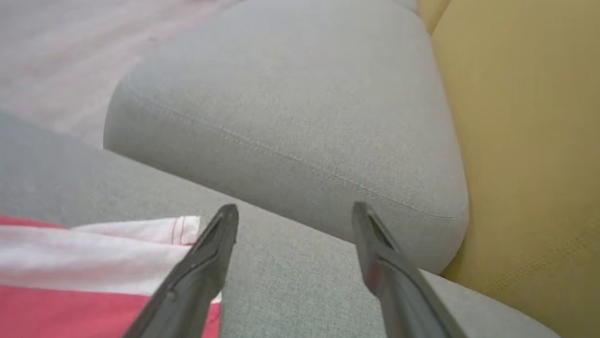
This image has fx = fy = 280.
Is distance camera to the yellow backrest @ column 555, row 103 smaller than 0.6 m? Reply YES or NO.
YES

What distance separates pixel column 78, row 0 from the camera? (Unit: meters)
1.200

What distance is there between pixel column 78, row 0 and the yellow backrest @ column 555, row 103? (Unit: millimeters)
1655

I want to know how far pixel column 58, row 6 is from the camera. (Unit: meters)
1.123

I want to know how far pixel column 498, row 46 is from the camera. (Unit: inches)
24.0

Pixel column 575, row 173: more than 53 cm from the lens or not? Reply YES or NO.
NO

